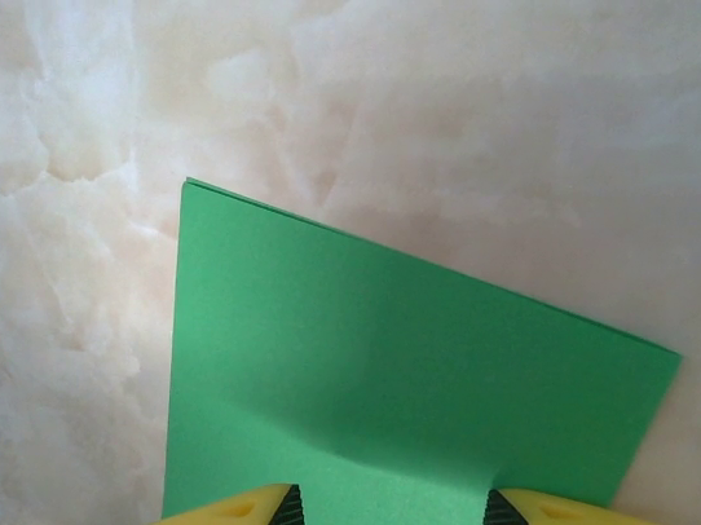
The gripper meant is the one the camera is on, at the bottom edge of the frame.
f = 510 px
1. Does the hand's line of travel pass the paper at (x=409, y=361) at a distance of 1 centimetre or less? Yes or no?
no
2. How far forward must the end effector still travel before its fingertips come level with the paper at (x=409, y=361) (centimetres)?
1
